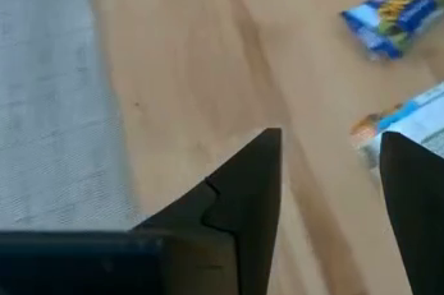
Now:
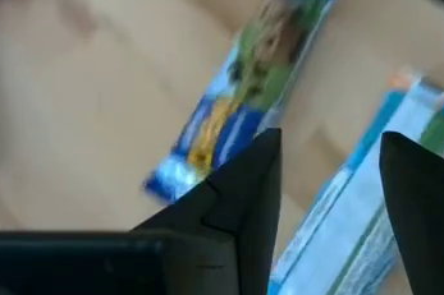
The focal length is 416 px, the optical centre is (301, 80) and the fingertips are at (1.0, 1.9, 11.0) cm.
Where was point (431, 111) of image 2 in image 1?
out of view
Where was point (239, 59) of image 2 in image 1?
out of view
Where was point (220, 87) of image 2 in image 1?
out of view
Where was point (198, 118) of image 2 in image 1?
out of view
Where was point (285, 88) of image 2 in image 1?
out of view
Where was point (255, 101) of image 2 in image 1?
out of view
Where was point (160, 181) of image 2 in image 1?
[352, 17]
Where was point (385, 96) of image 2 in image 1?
out of view
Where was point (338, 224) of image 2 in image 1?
out of view
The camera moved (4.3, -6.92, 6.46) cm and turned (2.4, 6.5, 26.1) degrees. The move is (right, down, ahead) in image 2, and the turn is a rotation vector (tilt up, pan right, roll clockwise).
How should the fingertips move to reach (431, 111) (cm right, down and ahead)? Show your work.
Same point in image 1: out of view, so can't triangulate
Estimated depth ≈ 17.3 cm
Right of the camera = (x − centre x) × depth / focal length = (431 − 301) × 17.3 / 416 = 5.4 cm
Down from the camera = (y − centre y) × depth / focal length = (111 − 80) × 17.3 / 416 = 1.3 cm
Offset = (right, down, depth) − fingertips = (5.4, 1.3, 17.3) − (1.0, 1.9, 11.0) = (4.4, -0.6, 6.3) cm
Between the fingers? no
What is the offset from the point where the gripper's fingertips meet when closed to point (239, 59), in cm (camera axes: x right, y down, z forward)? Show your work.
Same point in image 1: out of view, so can't triangulate
Estimated depth ≈ 19.3 cm
Right of the camera = (x − centre x) × depth / focal length = (239 − 301) × 19.3 / 416 = -2.9 cm
Down from the camera = (y − centre y) × depth / focal length = (59 − 80) × 19.3 / 416 = -1.0 cm
Offset = (right, down, depth) − fingertips = (-2.9, -1.0, 19.3) − (1.0, 1.9, 11.0) = (-3.9, -2.9, 8.3) cm
Between the fingers? no
